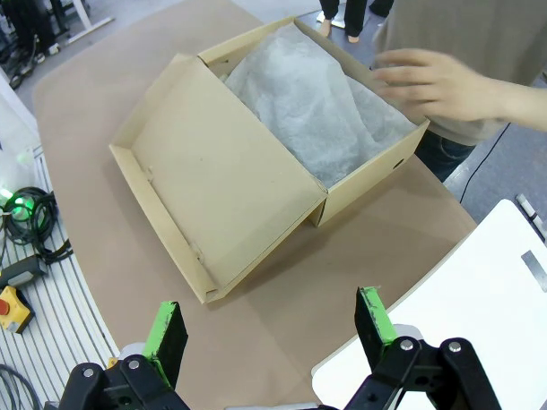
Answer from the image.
The box seen at (369, 176) is at a depth of 433 millimeters.
The distance between the lens and the spot at pixel (51, 164) is 626 millimeters.
Of the two, the spot at pixel (144, 259) and the spot at pixel (25, 83), the farther is the spot at pixel (25, 83).
Of the spot at pixel (276, 288) and the spot at pixel (497, 197), the one with the larger depth is the spot at pixel (497, 197).
The range from the camera to the spot at pixel (229, 360) is 406 millimeters.
From the viewpoint of this photo, the spot at pixel (134, 64) is 744 millimeters away.
